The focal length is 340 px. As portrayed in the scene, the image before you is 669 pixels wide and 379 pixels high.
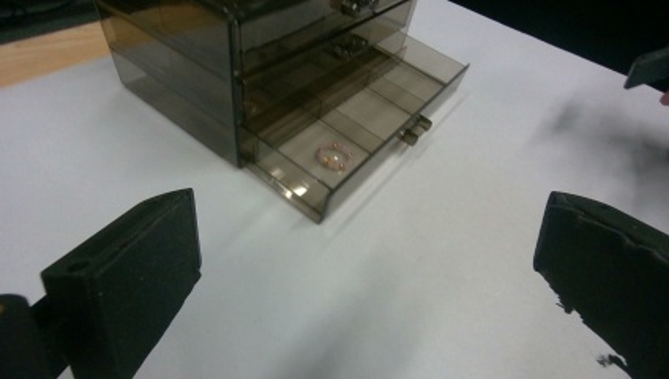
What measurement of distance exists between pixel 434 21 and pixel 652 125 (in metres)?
0.274

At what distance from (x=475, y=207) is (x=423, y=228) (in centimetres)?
5.0

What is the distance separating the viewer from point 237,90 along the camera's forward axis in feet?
0.625

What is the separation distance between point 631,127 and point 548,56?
13.8 centimetres

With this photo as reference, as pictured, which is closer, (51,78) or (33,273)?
(33,273)

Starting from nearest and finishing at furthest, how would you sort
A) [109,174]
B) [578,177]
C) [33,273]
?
[33,273], [109,174], [578,177]

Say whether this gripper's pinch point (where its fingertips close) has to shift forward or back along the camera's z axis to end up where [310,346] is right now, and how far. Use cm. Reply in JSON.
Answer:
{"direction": "forward", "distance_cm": 6.0}

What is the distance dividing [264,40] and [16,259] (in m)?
0.174

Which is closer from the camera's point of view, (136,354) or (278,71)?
(136,354)

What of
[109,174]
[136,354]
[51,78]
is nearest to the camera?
[136,354]

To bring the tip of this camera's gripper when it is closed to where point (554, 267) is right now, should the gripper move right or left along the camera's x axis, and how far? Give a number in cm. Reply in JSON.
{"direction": "right", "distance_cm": 4.2}

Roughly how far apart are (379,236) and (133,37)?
205 mm

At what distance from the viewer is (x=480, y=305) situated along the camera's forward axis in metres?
0.204

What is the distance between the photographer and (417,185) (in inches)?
10.11

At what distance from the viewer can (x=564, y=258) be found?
7.6 centimetres

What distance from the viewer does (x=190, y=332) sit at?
168 millimetres

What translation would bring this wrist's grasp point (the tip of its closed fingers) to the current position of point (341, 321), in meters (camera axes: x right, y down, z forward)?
(-0.006, 0.063, 0.071)

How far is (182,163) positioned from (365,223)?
13.1cm

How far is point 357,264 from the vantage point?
0.680 feet

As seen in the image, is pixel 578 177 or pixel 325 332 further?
pixel 578 177

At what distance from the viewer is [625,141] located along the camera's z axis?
0.342m

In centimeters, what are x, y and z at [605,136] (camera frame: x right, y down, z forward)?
(27.2, -5.4, 34.2)

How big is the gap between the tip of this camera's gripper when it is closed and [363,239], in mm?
109

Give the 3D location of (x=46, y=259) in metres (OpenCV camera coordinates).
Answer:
(-0.152, 0.037, 0.179)

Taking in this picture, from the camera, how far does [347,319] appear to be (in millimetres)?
185

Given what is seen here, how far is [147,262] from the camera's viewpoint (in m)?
0.067

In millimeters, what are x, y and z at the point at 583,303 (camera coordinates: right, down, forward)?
(53, 24, 72)
